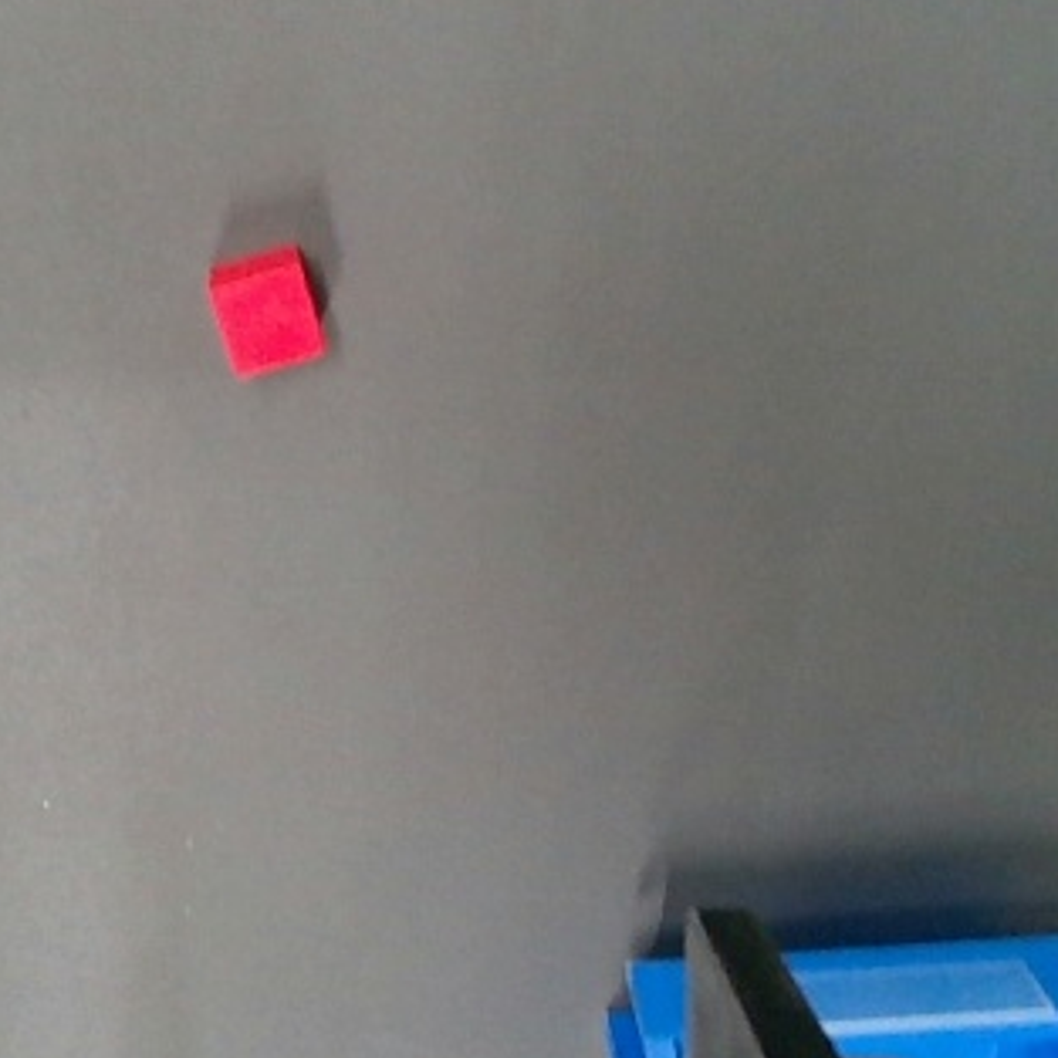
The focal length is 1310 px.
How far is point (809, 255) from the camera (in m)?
0.530
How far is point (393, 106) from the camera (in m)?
0.494
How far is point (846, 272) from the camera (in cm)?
53.4
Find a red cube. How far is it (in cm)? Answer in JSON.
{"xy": [258, 292], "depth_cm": 49.9}
